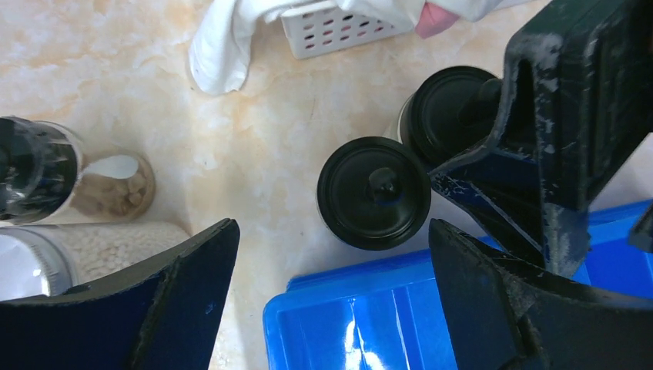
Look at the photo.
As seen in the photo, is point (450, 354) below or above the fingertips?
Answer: below
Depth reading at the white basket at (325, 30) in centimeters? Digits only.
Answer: 25.5
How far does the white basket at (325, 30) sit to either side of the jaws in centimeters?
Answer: 0.5 to the left
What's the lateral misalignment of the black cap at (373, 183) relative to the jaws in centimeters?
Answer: 1.7 to the right
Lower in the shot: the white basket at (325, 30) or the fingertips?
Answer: the fingertips
